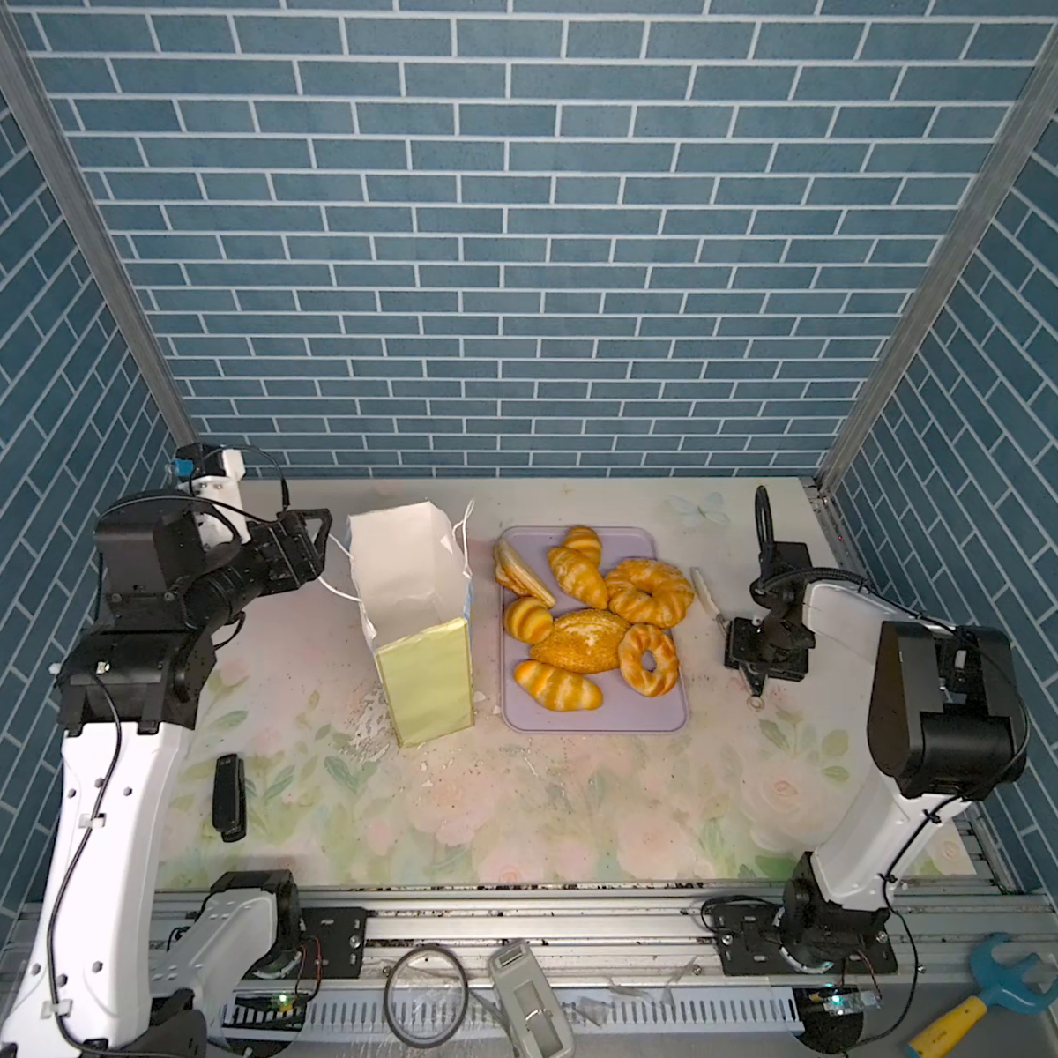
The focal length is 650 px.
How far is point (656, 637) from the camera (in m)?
0.97
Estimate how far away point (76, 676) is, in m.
0.43
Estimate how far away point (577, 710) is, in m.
0.92
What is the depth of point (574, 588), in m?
1.04
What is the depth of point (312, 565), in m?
0.60
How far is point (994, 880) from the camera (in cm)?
82.6
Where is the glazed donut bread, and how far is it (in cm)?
(652, 638), 96.0 cm
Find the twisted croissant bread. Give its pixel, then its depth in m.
(577, 565), 1.035 m
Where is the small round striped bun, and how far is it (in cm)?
(529, 620), 96.8 cm
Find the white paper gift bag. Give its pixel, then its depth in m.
(409, 578), 0.975 m
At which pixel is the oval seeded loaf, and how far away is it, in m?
(580, 642), 0.959 m
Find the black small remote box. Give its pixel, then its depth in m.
(229, 813), 0.813 m
